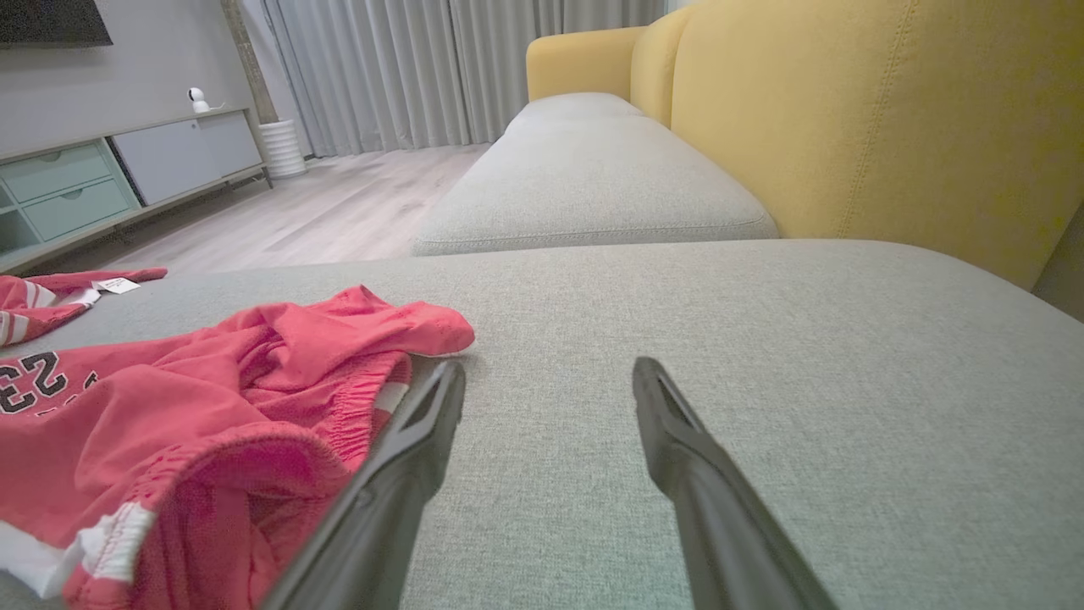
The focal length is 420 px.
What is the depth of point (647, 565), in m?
0.156
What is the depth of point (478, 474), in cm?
19.2
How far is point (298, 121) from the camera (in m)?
3.490
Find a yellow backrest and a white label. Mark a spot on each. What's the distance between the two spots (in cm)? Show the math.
Yellow backrest: at (886, 111), depth ≈ 43.7 cm
White label: at (118, 285), depth ≈ 46.5 cm
Difference in the image plane ≈ 88.5 cm
Depth difference = 46.5 − 43.7 = 2.8 cm
Total distance = √(difference in the image plane² + depth difference²) = √(88.5² + 2.8²) = 88.5 cm
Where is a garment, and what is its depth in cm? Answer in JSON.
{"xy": [197, 519], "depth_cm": 14.8}
